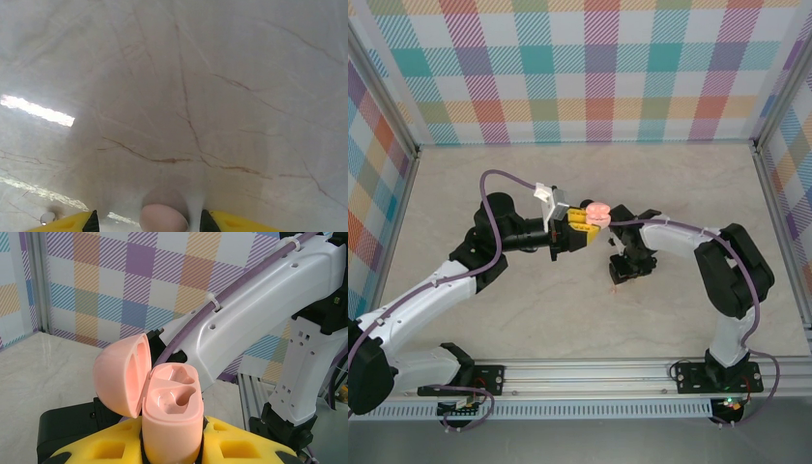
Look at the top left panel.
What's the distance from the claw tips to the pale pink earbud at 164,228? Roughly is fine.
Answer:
8 millimetres.
